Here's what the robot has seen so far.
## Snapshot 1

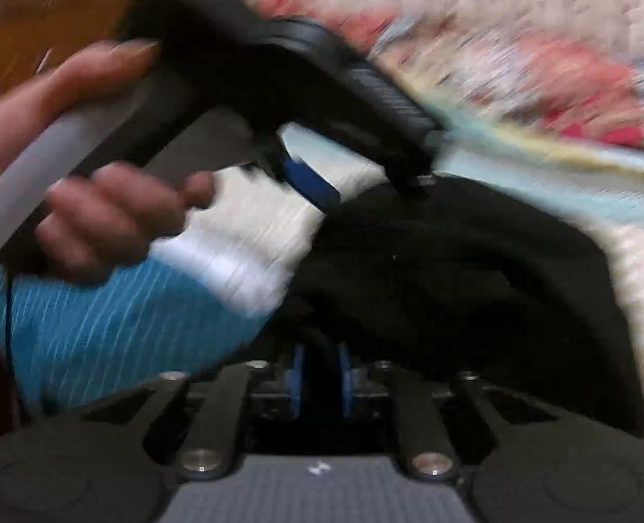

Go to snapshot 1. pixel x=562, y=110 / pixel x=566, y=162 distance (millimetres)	136
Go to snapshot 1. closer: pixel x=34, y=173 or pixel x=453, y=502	pixel x=453, y=502
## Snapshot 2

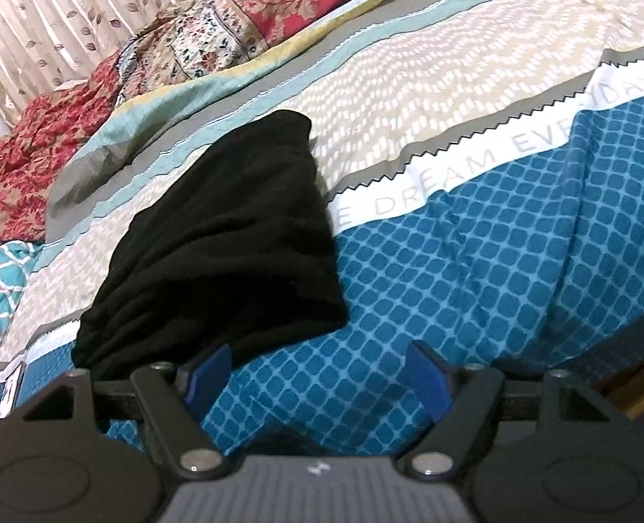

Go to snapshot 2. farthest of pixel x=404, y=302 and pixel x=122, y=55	pixel x=122, y=55
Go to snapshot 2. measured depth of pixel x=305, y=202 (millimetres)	234
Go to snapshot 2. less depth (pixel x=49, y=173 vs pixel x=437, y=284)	pixel x=437, y=284
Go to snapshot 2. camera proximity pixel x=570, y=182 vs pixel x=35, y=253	pixel x=570, y=182
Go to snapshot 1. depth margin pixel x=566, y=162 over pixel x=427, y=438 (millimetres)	444
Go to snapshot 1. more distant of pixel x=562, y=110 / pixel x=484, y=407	pixel x=562, y=110
